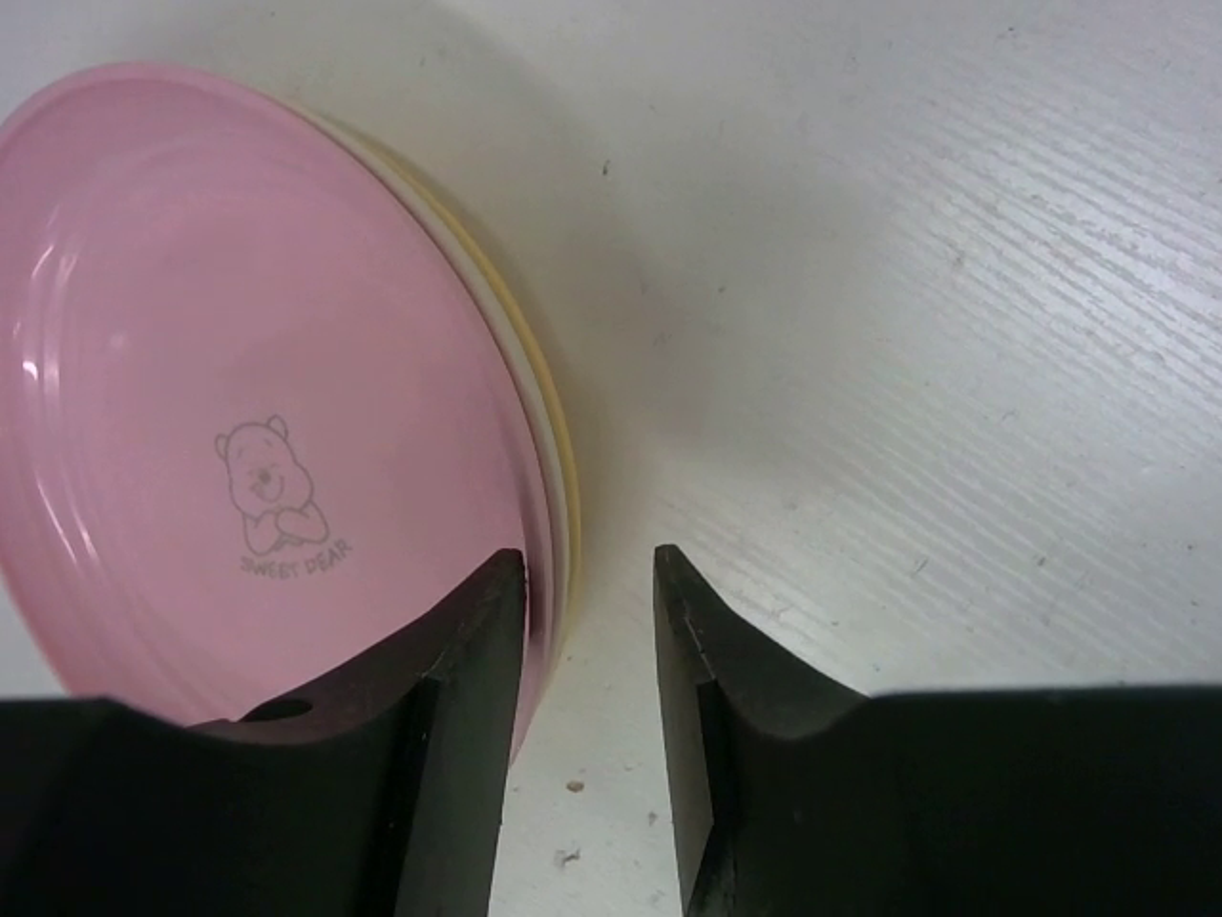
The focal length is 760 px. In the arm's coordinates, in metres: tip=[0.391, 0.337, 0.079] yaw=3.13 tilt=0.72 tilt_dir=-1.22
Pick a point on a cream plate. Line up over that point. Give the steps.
Cream plate: at (554, 459)
Going straight down, the gripper lands at: (650, 500)
Gap right in the picture: about -0.024 m
Gap up in the picture: about 0.010 m
Picture right, in the arm's axes = (cos(yaw), sin(yaw)) = (cos(3.13), sin(3.13)) = (-1.000, 0.012)
Picture up, in the arm's axes = (-sin(yaw), cos(yaw)) = (-0.012, -1.000)
Move = gap right * picture right + gap up * picture up = -0.024 * (-1.000, 0.012) + 0.010 * (-0.012, -1.000) = (0.024, -0.010) m
Target = tip + move = (0.391, 0.337) + (0.024, -0.010) = (0.415, 0.327) m
Length of the move = sqrt(0.024^2 + (-0.010)^2) = 0.026 m
Lined up already (within 0.02 m)? 0.026 >= 0.02, so no
